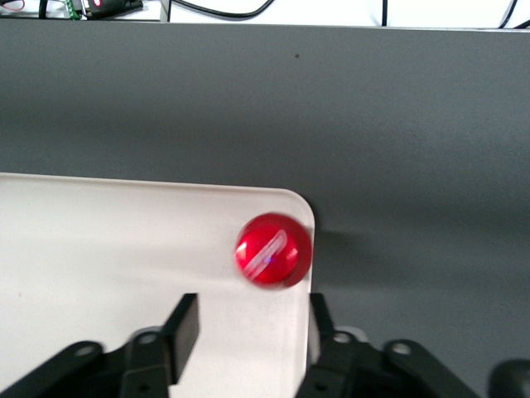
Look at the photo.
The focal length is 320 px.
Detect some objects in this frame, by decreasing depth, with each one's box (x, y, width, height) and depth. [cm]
white tray: [0, 173, 314, 225]; 33.8 cm
red shiny ball: [234, 213, 78, 75]; 23.2 cm

